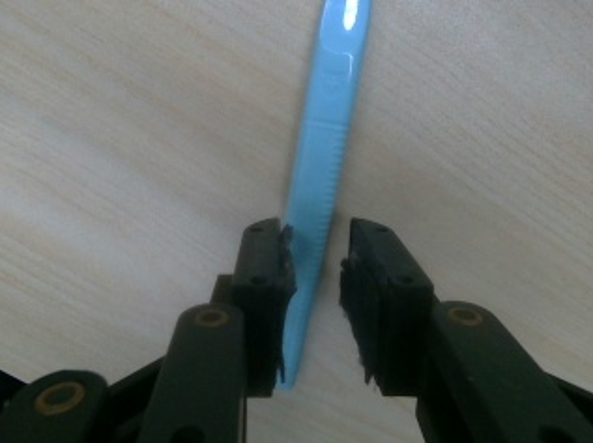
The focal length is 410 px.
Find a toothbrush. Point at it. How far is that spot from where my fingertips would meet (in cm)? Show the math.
Where the fingertips would meet: pixel (310, 247), depth ≈ 11.2 cm
Toothbrush: pixel (322, 169), depth ≈ 11.6 cm
Ahead = object depth - fingertip depth = 11.6 - 11.2 = 0.4 cm
Right of the fingertips ≈ 0.4 cm
Down from the fingertips ≈ -2.2 cm
Distance = sqrt(ahead^2 + right^2 + down^2) = sqrt(0.4^2 + 0.4^2 + (-2.2)^2) = 2.3 cm
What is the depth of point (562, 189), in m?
0.118
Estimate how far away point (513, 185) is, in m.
0.119
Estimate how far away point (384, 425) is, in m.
0.152
